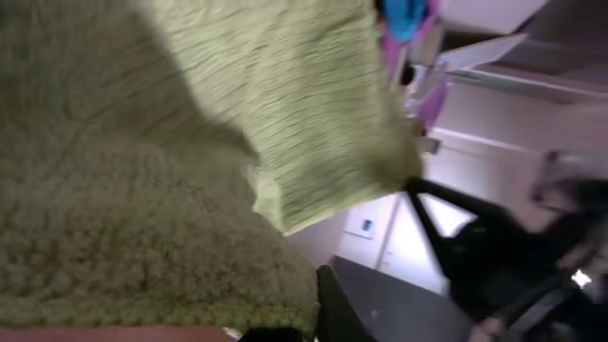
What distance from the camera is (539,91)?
2.418 metres

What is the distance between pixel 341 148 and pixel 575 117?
3167 mm

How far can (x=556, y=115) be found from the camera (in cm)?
255.3

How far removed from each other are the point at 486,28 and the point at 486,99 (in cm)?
183.0

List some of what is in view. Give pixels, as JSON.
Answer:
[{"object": "cloth", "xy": [189, 142]}]

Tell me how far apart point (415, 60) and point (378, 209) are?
8.570ft

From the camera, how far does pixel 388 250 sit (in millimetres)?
3471

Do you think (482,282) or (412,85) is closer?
(482,282)

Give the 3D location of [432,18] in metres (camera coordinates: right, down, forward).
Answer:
(0.176, -0.213, 0.426)

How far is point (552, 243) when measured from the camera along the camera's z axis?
0.201m

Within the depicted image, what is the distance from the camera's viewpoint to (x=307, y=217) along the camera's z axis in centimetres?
22.9

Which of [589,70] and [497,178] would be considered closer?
[589,70]

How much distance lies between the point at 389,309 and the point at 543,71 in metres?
2.472

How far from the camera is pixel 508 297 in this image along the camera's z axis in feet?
0.655

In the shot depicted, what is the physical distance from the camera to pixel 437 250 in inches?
9.14

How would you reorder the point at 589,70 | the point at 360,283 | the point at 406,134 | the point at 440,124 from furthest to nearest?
1. the point at 360,283
2. the point at 440,124
3. the point at 589,70
4. the point at 406,134

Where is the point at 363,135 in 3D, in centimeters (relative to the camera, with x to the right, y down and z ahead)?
(4.3, -2.7, 23.2)

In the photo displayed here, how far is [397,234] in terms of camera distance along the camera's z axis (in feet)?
11.449
